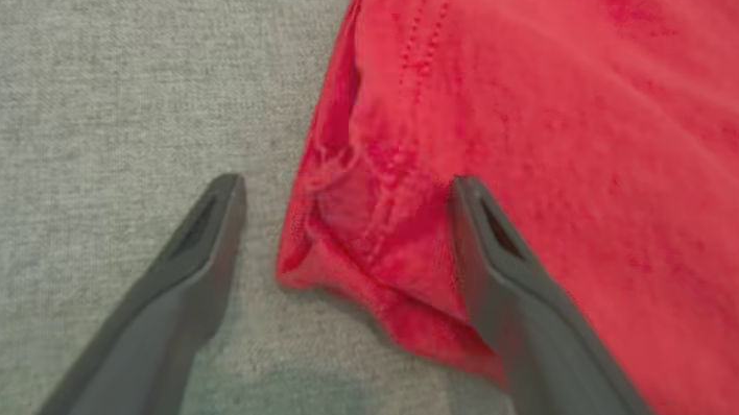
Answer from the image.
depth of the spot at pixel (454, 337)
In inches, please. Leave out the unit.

4.2

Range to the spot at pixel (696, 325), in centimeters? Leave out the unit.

11.7

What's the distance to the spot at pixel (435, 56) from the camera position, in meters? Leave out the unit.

0.123

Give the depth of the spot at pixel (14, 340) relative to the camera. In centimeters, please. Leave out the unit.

8.7

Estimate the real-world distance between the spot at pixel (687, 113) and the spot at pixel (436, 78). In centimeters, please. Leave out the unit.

7.2

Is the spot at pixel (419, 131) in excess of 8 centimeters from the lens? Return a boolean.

True

